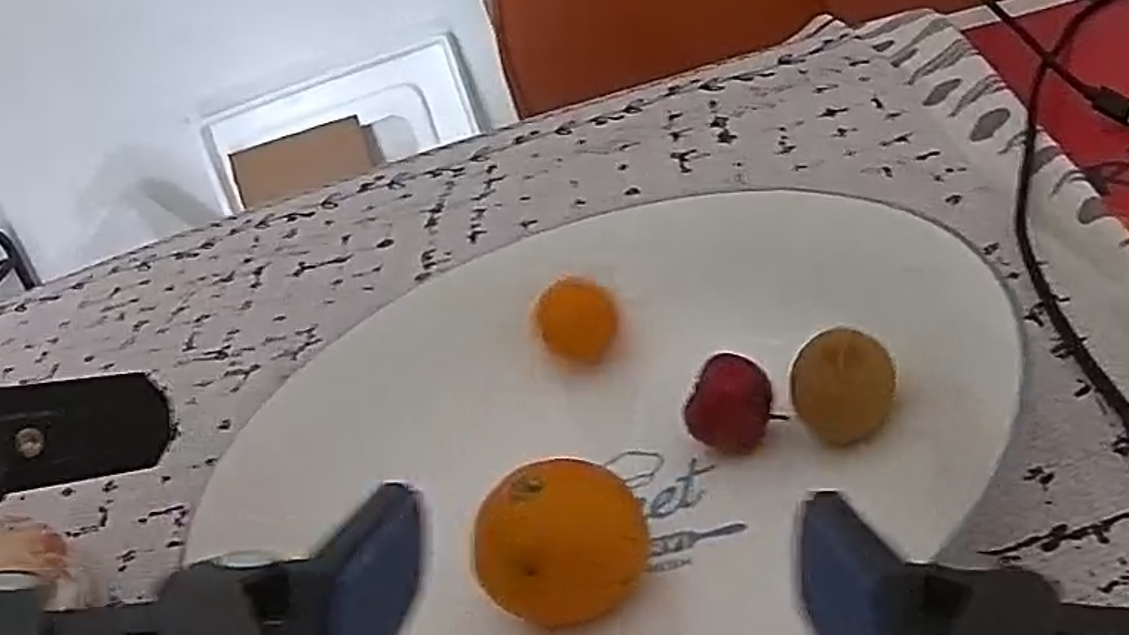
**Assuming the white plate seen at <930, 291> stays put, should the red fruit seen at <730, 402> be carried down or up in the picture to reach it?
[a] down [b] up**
[b] up

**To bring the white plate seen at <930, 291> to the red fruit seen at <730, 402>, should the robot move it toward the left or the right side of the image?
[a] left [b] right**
[a] left

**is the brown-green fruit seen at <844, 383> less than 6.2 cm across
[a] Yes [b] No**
[a] Yes

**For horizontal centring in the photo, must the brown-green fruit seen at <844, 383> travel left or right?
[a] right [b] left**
[b] left

